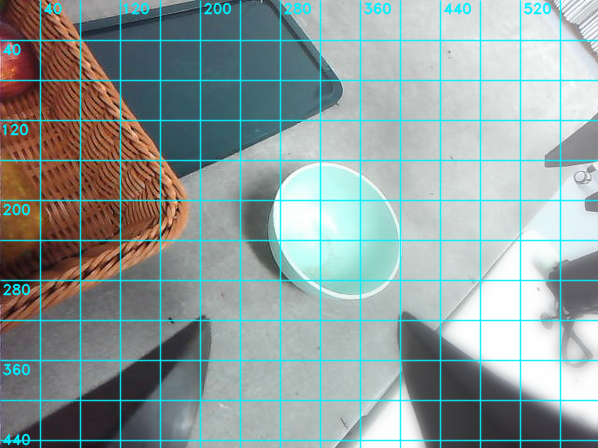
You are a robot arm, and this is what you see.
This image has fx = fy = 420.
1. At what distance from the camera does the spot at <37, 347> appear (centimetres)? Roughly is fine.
27cm
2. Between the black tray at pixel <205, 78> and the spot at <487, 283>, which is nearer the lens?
The black tray at pixel <205, 78>
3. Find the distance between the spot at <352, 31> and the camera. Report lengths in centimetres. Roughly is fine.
55cm
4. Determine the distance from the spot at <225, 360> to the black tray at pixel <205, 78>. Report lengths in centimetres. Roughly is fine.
26cm
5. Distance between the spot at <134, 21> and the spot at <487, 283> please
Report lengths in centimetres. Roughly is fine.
45cm
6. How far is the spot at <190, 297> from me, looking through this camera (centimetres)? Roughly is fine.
33cm
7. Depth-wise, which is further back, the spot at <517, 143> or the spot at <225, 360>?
The spot at <517, 143>
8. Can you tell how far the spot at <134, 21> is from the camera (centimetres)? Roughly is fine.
40cm
